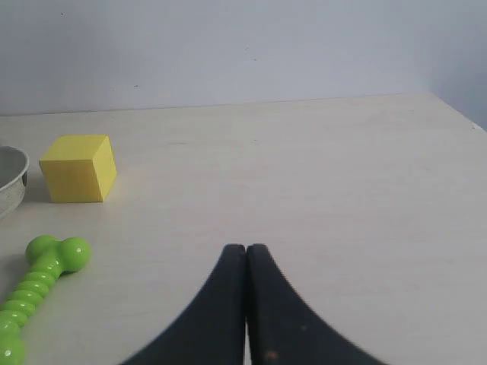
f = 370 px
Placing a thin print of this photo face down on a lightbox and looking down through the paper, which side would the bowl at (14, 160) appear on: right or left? right
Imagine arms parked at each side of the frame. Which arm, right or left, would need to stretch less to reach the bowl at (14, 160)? left
